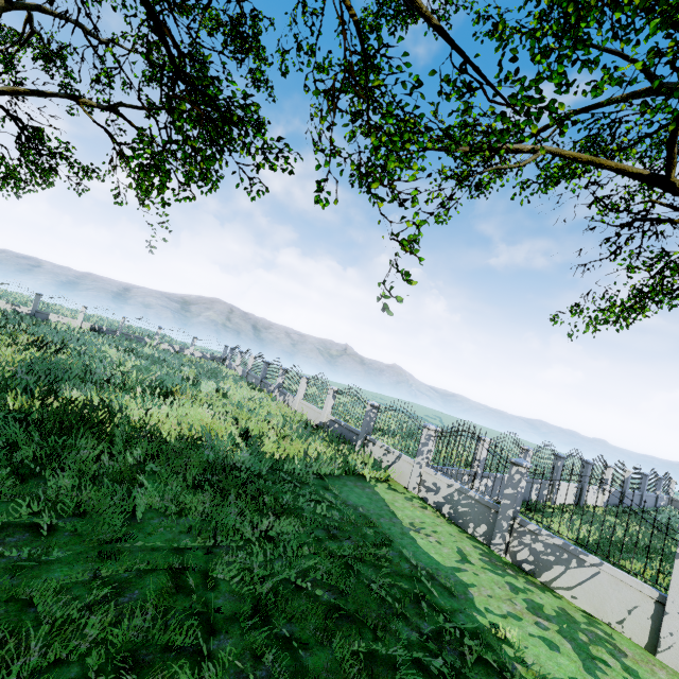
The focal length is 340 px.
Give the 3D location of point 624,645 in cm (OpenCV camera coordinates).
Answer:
(506, 544, 604)

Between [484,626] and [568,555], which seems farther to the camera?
[568,555]

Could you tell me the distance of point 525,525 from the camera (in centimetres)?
841

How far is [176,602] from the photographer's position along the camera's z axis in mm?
4016

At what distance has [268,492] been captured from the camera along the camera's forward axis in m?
8.01

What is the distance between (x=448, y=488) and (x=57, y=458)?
9824 millimetres

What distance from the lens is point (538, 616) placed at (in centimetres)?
611

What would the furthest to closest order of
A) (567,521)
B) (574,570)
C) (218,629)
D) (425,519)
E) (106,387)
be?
(567,521)
(106,387)
(425,519)
(574,570)
(218,629)

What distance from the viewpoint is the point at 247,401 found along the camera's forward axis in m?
17.5

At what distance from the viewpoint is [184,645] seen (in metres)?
3.60

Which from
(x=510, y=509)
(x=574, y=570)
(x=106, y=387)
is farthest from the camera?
(x=106, y=387)

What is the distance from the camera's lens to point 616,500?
20.9 meters

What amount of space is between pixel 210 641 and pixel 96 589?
4.94 feet

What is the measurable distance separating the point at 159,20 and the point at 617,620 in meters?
16.9

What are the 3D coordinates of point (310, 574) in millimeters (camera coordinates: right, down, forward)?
(-464, 3739, 5402)

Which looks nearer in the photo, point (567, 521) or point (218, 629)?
point (218, 629)

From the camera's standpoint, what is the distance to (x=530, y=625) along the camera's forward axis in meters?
5.79

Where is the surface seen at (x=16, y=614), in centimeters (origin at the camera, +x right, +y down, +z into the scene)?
(-324, 276, 341)

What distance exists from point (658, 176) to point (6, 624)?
70.4 ft

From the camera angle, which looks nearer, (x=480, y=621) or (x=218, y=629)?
(x=218, y=629)

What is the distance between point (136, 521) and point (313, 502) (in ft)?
12.1

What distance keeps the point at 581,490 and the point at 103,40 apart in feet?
146

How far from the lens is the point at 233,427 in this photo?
39.5ft
